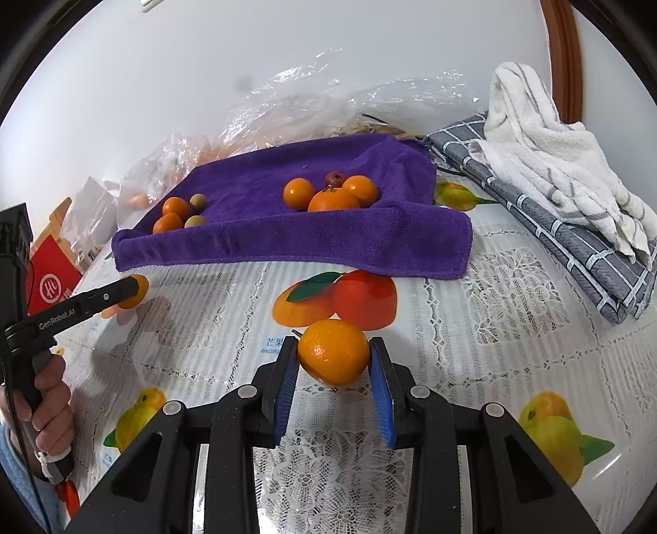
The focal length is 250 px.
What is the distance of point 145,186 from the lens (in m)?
0.373

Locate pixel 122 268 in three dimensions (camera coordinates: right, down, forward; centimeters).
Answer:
(-28.4, -1.6, 25.3)

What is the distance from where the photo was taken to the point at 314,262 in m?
0.195

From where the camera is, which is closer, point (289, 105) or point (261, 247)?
point (261, 247)

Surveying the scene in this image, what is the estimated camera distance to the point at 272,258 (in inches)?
7.98

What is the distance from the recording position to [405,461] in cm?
9.1

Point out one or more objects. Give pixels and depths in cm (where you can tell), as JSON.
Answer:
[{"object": "small red fruit", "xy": [335, 180], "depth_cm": 24.5}, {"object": "white cloth", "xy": [554, 164]}, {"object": "folded grey checked cloth", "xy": [596, 267]}, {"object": "purple towel", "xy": [307, 242], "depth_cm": 18.6}, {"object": "clear plastic bag", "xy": [329, 111]}, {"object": "light blue sleeve", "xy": [16, 473]}]

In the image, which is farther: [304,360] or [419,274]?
[419,274]

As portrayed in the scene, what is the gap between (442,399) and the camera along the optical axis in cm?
7.2

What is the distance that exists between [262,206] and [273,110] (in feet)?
0.738

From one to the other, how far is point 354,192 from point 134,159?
2.107 ft

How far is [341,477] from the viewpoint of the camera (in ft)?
0.296

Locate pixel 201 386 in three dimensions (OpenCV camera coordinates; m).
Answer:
(-0.084, 0.068, 0.135)

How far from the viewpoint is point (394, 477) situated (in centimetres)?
8.6

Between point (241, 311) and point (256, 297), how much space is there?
1.5 centimetres

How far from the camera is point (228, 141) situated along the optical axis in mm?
359

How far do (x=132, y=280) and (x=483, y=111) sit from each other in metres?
0.482

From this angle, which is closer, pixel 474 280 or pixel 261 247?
pixel 474 280
